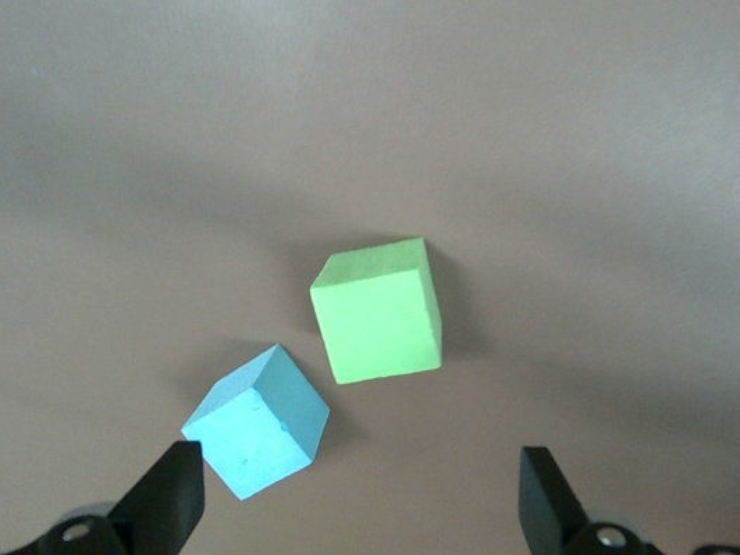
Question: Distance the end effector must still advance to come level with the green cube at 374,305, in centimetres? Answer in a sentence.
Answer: The forward offset of the green cube at 374,305 from the gripper's fingertips along the approach axis is 13.1cm.

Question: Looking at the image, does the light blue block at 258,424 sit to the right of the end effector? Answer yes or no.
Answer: no

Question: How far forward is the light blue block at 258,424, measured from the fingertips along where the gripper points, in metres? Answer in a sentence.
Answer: The axial distance from the jaws to the light blue block at 258,424 is 0.156m.

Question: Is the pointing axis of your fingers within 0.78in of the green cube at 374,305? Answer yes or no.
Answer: no

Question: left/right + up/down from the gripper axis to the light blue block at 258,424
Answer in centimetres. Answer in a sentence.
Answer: The sideways and vertical offset from the gripper's axis to the light blue block at 258,424 is 7.3cm to the left and 4.5cm down.

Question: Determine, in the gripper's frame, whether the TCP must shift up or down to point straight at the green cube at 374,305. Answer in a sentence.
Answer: In the gripper's own frame, pointing straight at the green cube at 374,305 requires the gripper to move up.

